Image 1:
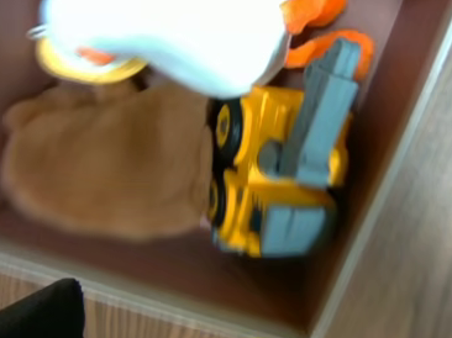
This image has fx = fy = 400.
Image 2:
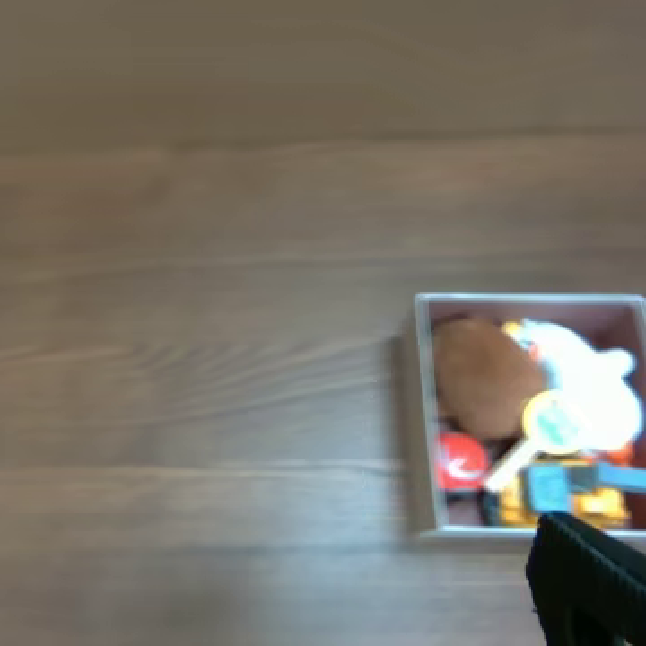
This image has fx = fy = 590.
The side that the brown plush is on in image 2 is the right.
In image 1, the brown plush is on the left.
